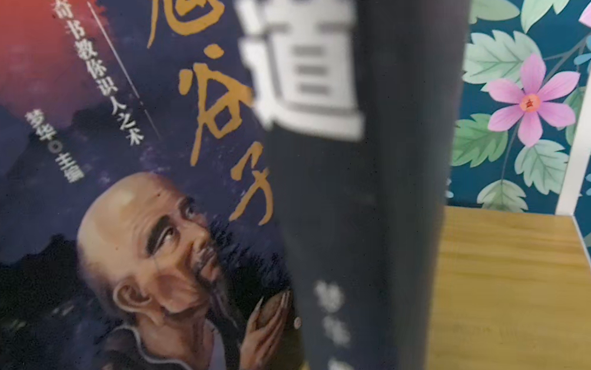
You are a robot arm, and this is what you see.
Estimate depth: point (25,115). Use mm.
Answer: 109 millimeters, roughly.
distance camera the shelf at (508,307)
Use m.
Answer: The shelf at (508,307) sits about 0.209 meters away.
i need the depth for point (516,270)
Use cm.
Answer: 22.6 centimeters, roughly.
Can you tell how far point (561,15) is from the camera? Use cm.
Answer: Depth: 26.0 centimeters.
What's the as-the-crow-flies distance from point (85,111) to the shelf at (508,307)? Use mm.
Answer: Around 214 millimeters, point to point.
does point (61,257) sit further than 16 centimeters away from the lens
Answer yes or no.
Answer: No
